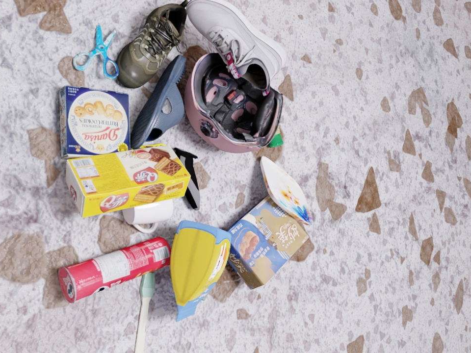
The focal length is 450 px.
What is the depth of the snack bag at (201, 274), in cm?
99.0
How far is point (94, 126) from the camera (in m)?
0.916
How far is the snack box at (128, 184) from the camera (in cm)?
91.6
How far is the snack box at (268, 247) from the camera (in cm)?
114.4
